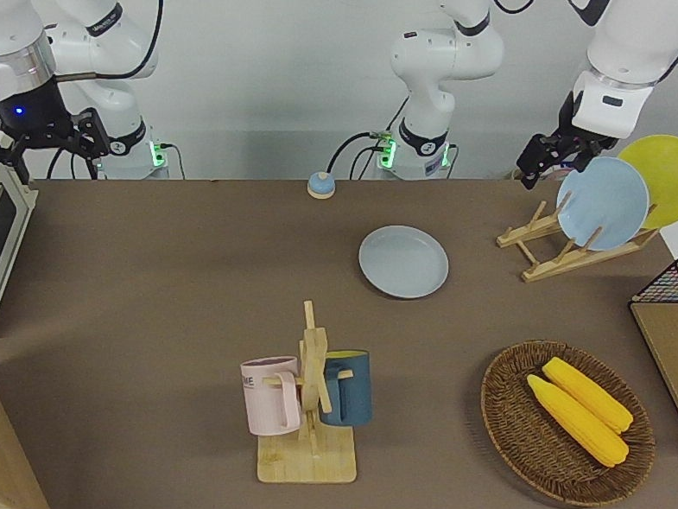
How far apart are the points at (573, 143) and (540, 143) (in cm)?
5.2
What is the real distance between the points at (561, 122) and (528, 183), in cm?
10.6
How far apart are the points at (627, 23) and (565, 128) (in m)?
0.16
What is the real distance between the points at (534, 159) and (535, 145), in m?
0.02
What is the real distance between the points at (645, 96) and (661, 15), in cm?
10.3
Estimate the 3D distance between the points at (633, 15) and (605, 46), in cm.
5.0
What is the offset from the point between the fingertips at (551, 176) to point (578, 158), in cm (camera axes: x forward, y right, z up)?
-0.6, 3.8, 2.7
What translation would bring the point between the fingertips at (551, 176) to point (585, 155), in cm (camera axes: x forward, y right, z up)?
-2.1, 4.0, 2.9
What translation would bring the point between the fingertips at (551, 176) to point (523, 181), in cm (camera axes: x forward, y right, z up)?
-1.9, -5.2, -1.0
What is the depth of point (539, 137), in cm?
72.6
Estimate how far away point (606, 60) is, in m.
0.61
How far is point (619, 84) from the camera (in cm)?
61.6
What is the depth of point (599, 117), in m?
0.62
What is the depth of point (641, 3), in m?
0.55
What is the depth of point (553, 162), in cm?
75.1
